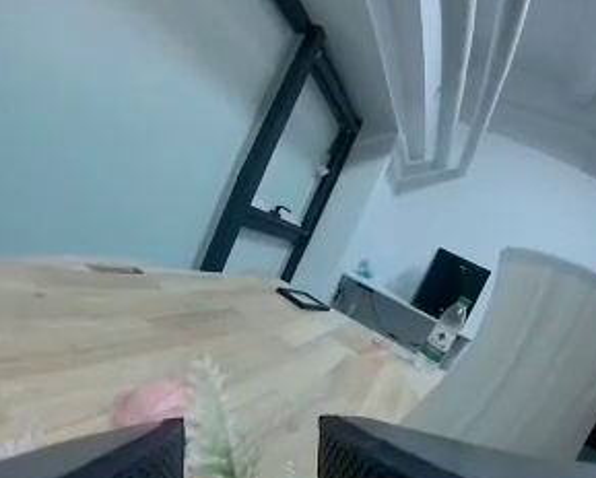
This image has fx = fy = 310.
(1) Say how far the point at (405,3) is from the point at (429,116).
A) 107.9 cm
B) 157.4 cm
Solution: A
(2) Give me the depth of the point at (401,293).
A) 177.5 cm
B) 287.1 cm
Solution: B
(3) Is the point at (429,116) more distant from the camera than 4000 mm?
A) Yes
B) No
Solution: B
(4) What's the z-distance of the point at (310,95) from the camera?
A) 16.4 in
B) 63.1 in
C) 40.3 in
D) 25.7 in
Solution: B
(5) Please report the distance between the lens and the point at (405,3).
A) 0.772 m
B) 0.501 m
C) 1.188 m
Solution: C
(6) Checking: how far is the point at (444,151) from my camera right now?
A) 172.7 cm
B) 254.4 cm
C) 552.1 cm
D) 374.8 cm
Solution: B
